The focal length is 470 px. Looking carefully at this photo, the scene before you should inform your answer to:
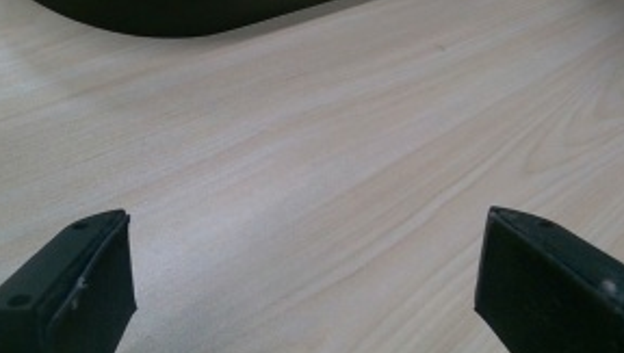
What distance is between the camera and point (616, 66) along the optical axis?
1.067 ft

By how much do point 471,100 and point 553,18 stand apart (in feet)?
0.43

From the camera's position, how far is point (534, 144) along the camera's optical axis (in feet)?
0.81

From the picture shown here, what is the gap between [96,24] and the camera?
0.19 meters

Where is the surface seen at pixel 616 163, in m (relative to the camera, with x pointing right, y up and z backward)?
(0.158, 0.006, -0.265)

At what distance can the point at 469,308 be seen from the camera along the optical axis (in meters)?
0.18

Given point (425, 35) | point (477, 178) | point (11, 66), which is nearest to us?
point (11, 66)

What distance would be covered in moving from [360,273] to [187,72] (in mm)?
107

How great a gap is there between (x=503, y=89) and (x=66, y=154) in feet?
0.72

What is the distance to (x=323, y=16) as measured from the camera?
0.808 feet

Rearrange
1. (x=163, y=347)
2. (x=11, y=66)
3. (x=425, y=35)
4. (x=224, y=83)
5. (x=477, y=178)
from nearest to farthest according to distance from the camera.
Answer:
(x=163, y=347) < (x=11, y=66) < (x=224, y=83) < (x=477, y=178) < (x=425, y=35)

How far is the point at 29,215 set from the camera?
5.43 inches

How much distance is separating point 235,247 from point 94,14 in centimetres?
11.1

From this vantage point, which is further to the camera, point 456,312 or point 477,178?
point 477,178

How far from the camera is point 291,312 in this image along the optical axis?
6.01 inches

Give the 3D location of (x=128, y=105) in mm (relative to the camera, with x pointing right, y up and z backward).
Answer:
(-70, 27, -174)

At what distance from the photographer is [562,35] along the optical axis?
1.061ft

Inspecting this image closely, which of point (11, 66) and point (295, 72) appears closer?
point (11, 66)

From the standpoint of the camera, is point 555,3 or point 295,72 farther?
point 555,3

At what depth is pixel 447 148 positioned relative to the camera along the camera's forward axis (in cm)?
22.4

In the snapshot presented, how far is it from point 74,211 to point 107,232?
0.239 feet

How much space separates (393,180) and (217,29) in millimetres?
102

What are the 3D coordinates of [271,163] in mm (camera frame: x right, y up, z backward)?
(-16, 5, -183)
